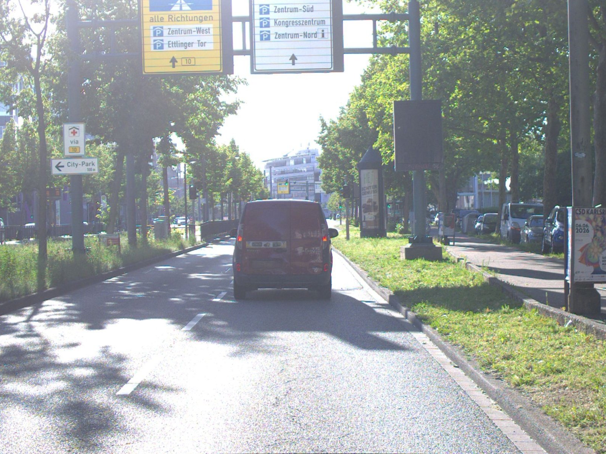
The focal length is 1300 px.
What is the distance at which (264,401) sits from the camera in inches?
416

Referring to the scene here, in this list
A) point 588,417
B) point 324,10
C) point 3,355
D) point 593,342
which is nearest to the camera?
point 588,417

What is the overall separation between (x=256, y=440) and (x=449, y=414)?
1.87m

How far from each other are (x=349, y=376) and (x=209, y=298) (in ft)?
39.8

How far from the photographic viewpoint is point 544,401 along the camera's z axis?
9.81m

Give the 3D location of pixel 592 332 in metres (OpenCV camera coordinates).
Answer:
(2.98, 1.08, 13.29)

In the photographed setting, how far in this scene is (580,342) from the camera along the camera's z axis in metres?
13.2

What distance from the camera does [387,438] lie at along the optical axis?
29.4 feet

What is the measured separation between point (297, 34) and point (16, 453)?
2765 cm

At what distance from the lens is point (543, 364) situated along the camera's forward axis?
465 inches

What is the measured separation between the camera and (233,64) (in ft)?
115

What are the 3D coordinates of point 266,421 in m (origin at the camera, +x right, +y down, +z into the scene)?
(-0.27, 1.42, 9.56)

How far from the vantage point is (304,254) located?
72.2 feet

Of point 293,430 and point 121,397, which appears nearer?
point 293,430

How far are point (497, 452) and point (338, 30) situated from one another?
90.7ft

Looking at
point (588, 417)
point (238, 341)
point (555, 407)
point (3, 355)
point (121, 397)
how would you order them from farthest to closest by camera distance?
point (238, 341) > point (3, 355) > point (121, 397) > point (555, 407) > point (588, 417)

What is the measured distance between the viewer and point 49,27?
3183 cm

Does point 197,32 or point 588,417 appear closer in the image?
point 588,417

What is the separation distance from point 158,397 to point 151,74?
1221 inches

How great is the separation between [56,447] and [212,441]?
1.04 metres

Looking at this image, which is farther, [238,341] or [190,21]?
[190,21]

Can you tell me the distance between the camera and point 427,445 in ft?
28.6

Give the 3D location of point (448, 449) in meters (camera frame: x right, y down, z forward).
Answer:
(0.95, 1.45, 8.47)
